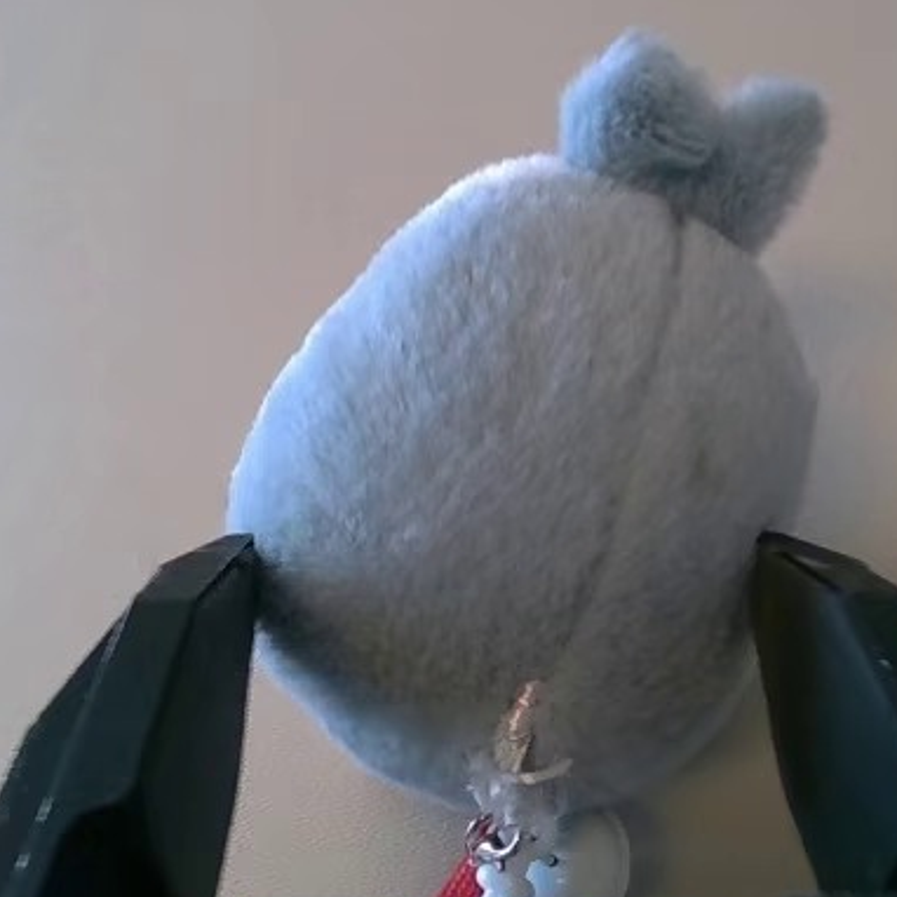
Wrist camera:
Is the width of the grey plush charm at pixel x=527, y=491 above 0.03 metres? Yes.
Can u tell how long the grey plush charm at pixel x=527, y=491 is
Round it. It's about 0.10 metres long.
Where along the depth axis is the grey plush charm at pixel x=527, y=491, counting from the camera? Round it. Maybe 0.11 metres.
